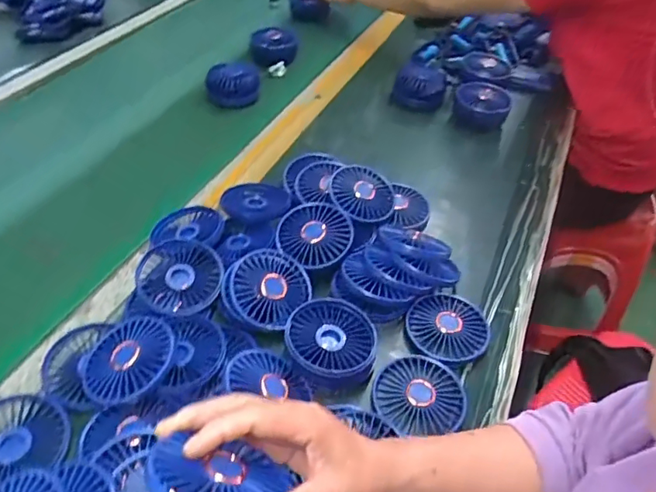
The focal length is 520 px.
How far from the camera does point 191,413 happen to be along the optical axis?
0.34m

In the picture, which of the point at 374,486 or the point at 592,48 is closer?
the point at 374,486

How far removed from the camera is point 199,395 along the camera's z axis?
1.522 ft

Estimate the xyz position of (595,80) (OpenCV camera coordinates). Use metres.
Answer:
(0.475, -0.294, 0.924)

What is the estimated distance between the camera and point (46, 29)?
3.076 feet

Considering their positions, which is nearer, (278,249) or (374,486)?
(374,486)

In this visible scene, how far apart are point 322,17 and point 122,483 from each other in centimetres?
94.0

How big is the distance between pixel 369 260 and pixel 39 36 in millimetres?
788

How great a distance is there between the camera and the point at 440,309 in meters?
0.57

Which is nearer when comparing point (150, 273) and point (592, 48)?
point (150, 273)

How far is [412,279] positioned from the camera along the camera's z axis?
21.59 inches

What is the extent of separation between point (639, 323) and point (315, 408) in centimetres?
154.8

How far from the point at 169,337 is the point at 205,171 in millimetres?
920

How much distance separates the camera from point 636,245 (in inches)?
42.96

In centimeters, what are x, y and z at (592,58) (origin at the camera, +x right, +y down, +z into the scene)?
(46.0, -32.6, 90.6)

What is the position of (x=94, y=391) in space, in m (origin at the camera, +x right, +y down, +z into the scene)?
(-0.204, 0.127, 0.454)

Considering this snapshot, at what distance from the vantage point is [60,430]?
448 millimetres

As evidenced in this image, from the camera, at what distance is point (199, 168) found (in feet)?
4.37

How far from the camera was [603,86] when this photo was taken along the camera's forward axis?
921 millimetres

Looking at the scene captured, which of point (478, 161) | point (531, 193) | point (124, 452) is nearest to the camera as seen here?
point (124, 452)

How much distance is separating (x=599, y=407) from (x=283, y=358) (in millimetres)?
268

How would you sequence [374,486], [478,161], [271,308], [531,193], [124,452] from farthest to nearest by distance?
1. [478,161]
2. [531,193]
3. [271,308]
4. [124,452]
5. [374,486]

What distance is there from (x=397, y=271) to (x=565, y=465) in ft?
0.77
